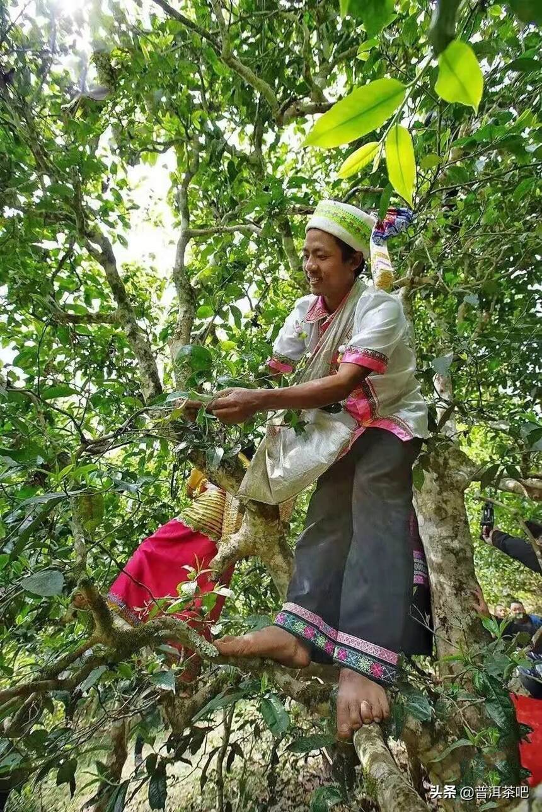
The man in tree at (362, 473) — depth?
I'd say 1.53 meters.
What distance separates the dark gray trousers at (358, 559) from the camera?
About 1.42 meters from the camera.
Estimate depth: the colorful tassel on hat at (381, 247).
Looks like 1.68 meters.
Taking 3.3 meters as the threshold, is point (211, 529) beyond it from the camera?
No.
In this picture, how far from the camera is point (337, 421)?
Approximately 1.53 meters.
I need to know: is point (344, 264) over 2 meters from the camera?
No.
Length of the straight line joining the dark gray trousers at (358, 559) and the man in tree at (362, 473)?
It's about 0.24 meters.
